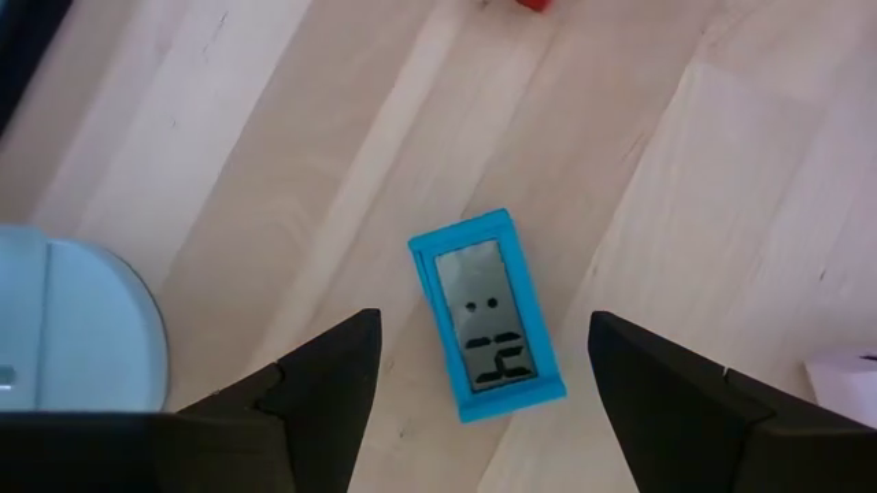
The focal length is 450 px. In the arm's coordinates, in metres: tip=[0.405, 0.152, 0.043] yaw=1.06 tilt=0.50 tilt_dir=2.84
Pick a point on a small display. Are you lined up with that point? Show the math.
Small display: at (473, 278)
Where the gripper would land: (487, 324)
Gap right in the picture ~ -0.004 m
Gap up in the picture ~ 0.015 m
Picture right, in the arm's axes = (cos(yaw), sin(yaw)) = (cos(1.06), sin(1.06)) = (0.489, 0.872)
Picture up, in the arm's axes = (-sin(yaw), cos(yaw)) = (-0.872, 0.489)
Move = gap right * picture right + gap up * picture up = -0.004 * (0.489, 0.872) + 0.015 * (-0.872, 0.489) = (-0.015, 0.004) m
Target = tip + move = (0.405, 0.152) + (-0.015, 0.004) = (0.390, 0.156) m
Length of the move = sqrt((-0.015)**2 + 0.004**2) = 0.016 m
Lined up (within 0.02 m)? 0.016 < 0.02, so yes
